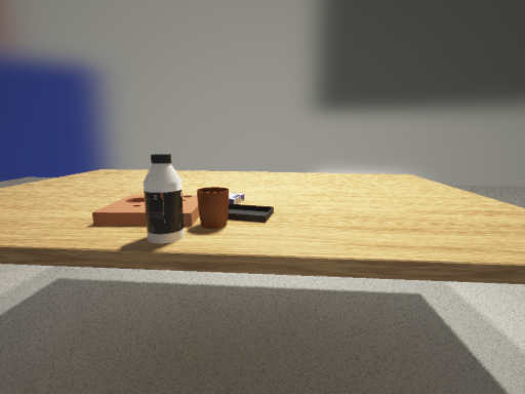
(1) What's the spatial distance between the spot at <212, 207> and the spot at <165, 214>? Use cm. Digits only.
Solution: 9
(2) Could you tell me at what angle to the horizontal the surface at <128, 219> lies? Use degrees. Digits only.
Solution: 90
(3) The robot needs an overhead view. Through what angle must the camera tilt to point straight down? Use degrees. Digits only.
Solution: 78
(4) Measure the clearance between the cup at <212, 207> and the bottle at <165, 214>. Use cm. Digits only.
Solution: 4
